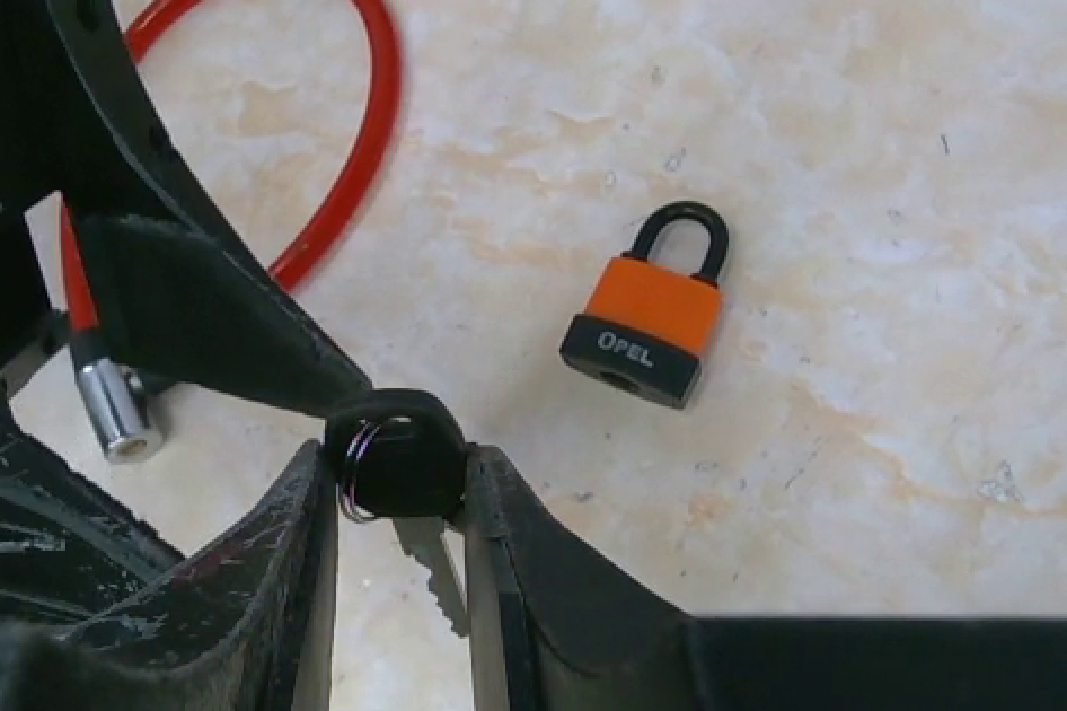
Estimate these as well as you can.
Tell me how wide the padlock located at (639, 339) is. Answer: Around 0.041m.
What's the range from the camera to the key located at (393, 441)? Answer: Around 0.136m.
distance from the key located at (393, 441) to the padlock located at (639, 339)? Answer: Around 0.178m.
